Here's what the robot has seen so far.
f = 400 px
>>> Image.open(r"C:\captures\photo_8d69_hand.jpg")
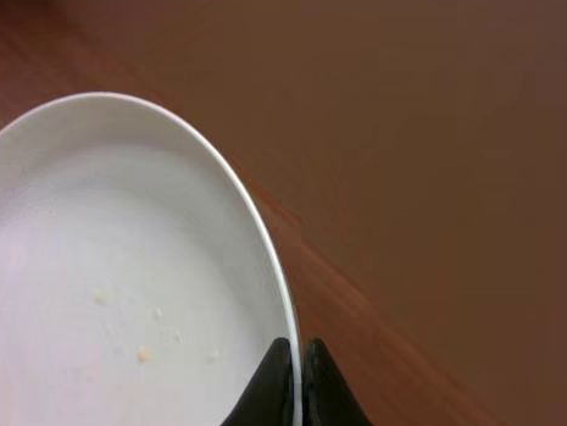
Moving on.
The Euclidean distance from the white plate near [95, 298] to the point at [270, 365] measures 9.5 cm.
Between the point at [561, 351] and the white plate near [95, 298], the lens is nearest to the white plate near [95, 298].
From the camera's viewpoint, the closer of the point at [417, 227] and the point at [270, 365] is the point at [270, 365].
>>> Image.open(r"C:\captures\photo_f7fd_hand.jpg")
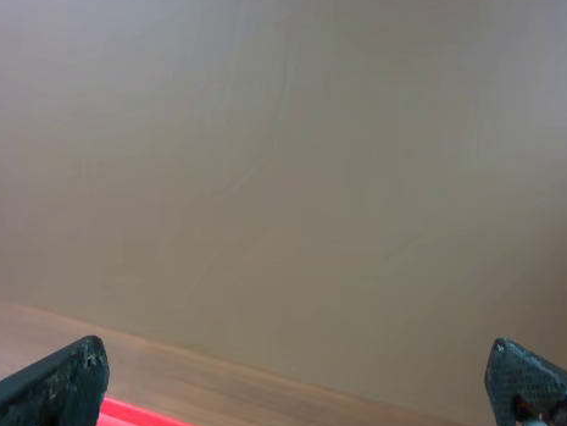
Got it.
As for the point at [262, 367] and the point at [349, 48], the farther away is the point at [262, 367].
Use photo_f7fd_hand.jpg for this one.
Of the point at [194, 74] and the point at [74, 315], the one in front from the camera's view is the point at [194, 74].
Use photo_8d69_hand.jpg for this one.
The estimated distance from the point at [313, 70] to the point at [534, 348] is 34.7 cm.
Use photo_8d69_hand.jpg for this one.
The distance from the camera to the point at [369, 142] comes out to 39.4 cm.
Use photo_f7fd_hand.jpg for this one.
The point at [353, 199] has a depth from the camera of 60.9 cm.
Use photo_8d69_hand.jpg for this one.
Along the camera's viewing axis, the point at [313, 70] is 40.5 cm out.
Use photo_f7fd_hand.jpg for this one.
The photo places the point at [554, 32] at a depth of 50.3 cm.
